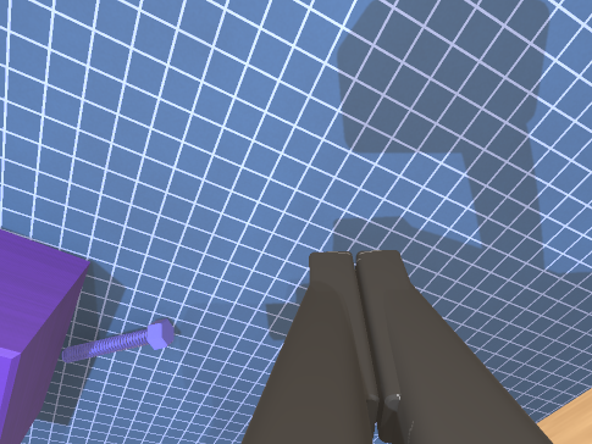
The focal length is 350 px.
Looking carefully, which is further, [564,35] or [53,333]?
[53,333]

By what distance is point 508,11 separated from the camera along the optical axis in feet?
0.267

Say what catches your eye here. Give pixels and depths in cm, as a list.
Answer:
- bolt (151, 336): 12.6 cm

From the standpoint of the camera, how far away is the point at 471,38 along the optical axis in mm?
84

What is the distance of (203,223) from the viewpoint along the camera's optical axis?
111mm

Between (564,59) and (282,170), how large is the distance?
0.078 metres

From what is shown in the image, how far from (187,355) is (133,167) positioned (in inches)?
3.33

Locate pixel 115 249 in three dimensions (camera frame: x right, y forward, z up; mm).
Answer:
(-60, 116, -9)

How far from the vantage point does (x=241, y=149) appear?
9.8 centimetres

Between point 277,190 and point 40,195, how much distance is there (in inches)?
2.78

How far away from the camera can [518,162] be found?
0.102 m

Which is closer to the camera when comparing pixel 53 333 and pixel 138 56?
pixel 138 56

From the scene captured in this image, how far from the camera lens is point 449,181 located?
0.344 feet

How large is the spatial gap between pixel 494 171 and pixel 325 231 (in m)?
0.054

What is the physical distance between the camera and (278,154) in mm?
99

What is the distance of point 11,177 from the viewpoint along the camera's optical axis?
0.333 feet

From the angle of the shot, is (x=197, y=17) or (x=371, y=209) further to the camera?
(x=371, y=209)

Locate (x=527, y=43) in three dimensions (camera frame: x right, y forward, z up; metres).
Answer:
(0.057, 0.085, 0.044)
